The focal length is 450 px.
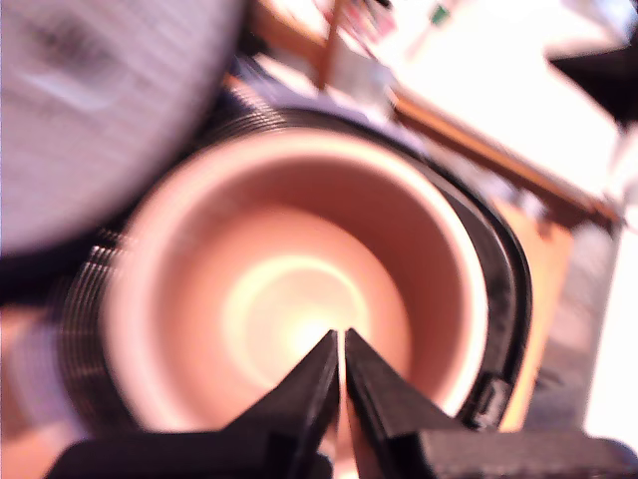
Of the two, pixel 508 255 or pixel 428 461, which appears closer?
pixel 428 461

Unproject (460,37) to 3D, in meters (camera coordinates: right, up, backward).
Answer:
(0.182, 0.267, -0.603)

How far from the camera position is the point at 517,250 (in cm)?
25.4

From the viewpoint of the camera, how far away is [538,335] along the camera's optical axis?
0.437 metres

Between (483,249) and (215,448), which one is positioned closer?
(215,448)

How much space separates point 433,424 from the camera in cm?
8.0

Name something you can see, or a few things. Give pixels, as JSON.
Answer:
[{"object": "pot", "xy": [289, 240]}, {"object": "open lid", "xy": [90, 99]}]

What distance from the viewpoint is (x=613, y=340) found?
1.426ft

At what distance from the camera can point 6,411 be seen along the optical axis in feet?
0.952

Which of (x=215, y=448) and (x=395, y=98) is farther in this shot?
(x=395, y=98)

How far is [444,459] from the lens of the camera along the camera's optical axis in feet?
0.174

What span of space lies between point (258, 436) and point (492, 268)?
8.77 inches

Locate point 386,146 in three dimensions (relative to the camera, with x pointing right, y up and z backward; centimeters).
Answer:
(3.9, 5.6, -27.6)

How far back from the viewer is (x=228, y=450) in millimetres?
56

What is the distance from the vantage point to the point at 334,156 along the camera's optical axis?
0.247 meters

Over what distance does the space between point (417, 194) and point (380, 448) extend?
7.13 inches

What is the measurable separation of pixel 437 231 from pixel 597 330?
11.89 inches
